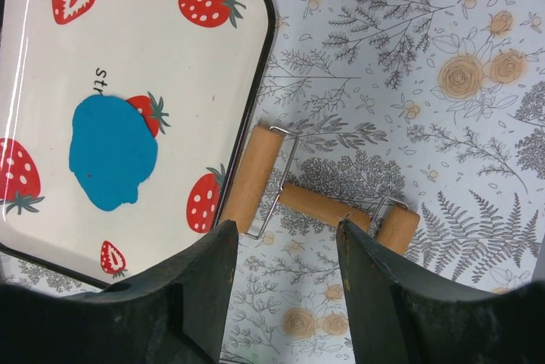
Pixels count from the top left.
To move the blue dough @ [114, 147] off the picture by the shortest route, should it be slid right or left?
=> left
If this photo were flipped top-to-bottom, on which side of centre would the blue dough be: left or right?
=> left
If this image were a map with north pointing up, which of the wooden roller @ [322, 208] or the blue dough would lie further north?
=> the blue dough
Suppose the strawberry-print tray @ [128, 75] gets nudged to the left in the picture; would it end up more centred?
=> no
